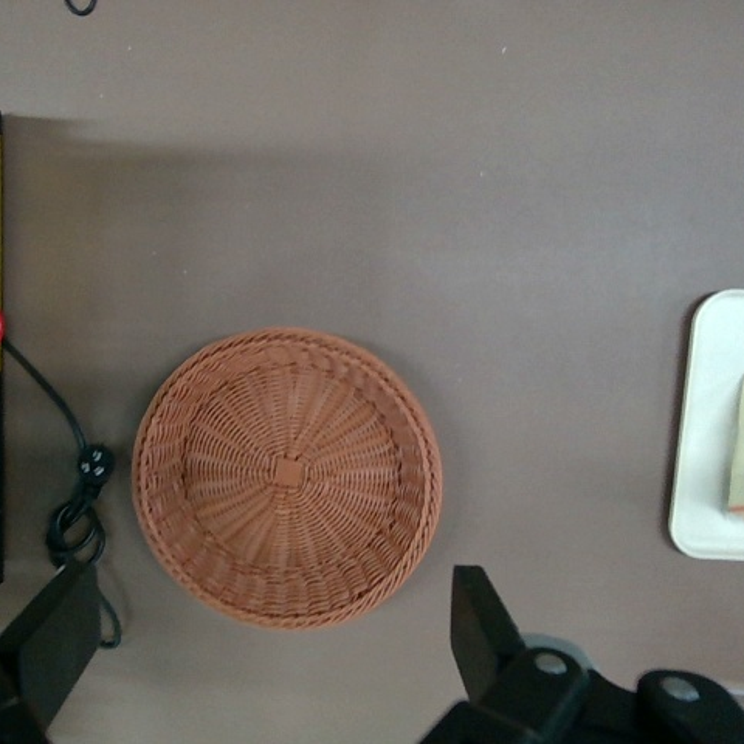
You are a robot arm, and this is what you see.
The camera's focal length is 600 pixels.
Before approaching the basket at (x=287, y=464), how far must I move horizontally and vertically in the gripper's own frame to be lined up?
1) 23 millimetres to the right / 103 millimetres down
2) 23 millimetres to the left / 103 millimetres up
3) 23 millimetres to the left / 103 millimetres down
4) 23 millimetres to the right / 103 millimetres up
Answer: 3) 23 millimetres to the left / 103 millimetres down
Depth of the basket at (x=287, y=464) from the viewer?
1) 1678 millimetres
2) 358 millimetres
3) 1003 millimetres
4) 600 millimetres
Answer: 4) 600 millimetres
